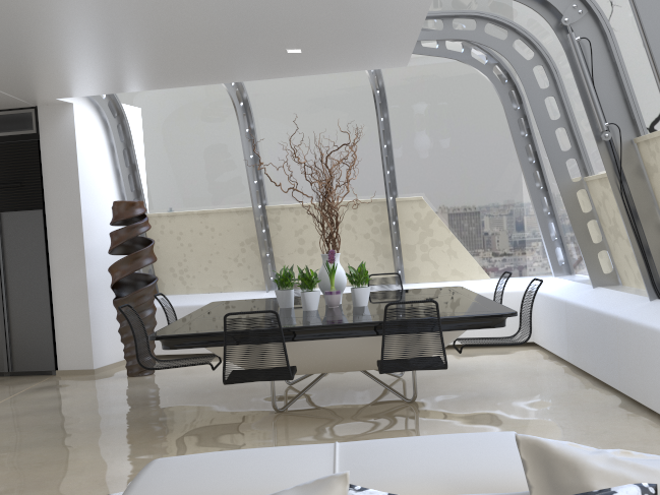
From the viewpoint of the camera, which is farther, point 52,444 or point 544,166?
point 544,166

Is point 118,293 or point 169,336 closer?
point 169,336

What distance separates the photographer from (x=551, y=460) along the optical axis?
5.32 feet

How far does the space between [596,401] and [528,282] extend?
341 centimetres

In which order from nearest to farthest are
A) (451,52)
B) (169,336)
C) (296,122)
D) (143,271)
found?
(169,336) → (451,52) → (296,122) → (143,271)

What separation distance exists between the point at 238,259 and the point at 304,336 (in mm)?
4906

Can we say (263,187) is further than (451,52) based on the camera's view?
Yes

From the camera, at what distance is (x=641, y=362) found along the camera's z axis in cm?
604

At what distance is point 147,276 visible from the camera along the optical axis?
9.79 m

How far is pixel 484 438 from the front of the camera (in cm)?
213

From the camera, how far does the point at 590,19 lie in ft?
21.1

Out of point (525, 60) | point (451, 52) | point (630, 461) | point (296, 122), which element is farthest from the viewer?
point (296, 122)

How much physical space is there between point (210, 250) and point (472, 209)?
3.18 m

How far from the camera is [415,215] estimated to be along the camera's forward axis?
10206mm

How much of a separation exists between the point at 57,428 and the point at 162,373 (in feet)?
8.46

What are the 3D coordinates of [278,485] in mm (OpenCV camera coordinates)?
(-108, 500, 1897)

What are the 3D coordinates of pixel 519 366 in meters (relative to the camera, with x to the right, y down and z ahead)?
(1.79, 1.13, 8.40)

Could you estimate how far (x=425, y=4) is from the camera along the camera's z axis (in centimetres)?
625

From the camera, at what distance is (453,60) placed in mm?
9454

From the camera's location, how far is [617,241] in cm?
769

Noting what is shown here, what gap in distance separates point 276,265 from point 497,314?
512cm

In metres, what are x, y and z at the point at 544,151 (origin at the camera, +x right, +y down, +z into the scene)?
(2.26, -1.01, 9.39)

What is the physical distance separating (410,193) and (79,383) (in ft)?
13.3
